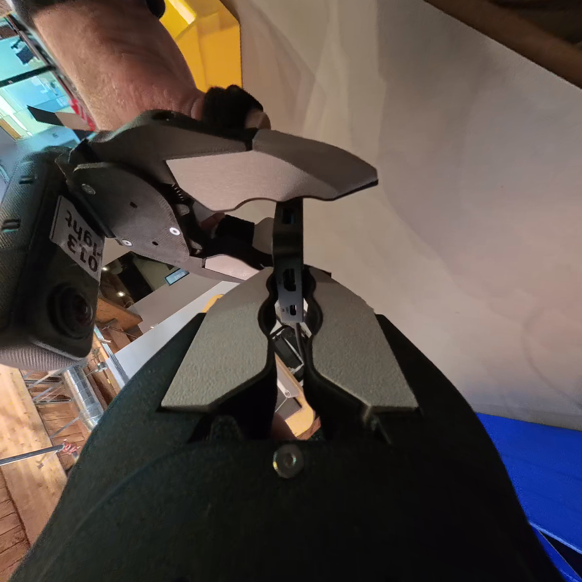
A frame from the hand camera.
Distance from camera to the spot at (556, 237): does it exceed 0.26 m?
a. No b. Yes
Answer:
a
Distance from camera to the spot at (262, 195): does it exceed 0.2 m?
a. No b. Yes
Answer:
a
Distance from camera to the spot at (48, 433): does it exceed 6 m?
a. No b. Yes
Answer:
a
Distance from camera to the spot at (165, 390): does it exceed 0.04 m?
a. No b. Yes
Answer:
b
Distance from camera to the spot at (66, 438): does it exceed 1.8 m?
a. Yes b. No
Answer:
a
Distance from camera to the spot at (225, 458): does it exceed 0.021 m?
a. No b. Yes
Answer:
b
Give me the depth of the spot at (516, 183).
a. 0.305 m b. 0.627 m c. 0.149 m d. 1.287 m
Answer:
c
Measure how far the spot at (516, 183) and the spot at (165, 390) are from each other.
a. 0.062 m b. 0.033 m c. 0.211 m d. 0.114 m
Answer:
c
